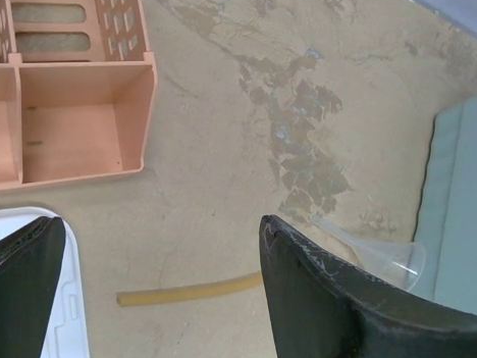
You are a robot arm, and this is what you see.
If the translucent plastic funnel seen at (390, 260) slides left in the image, does the sideways gap between it and the tan rubber tube seen at (156, 296) get smaller?
1. no 2. yes
2.
If one person said the translucent plastic funnel seen at (390, 260) is left of the tan rubber tube seen at (156, 296) and another said the tan rubber tube seen at (156, 296) is left of the translucent plastic funnel seen at (390, 260), which claim would be wrong, the first claim or the second claim?
1. the first claim 2. the second claim
1.
